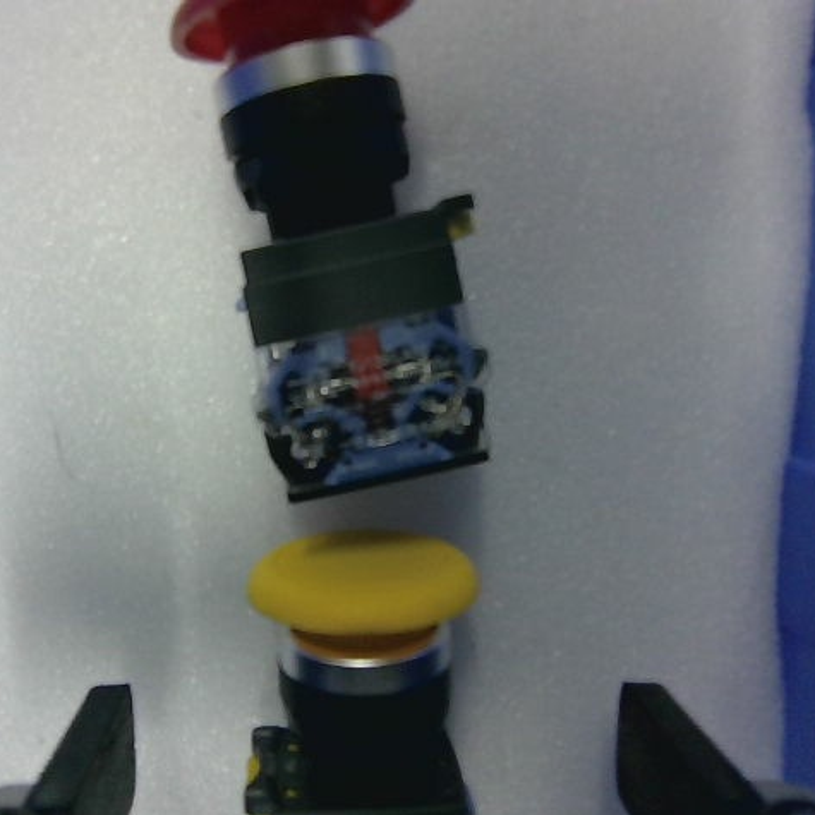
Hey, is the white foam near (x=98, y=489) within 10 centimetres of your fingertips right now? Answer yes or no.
Yes
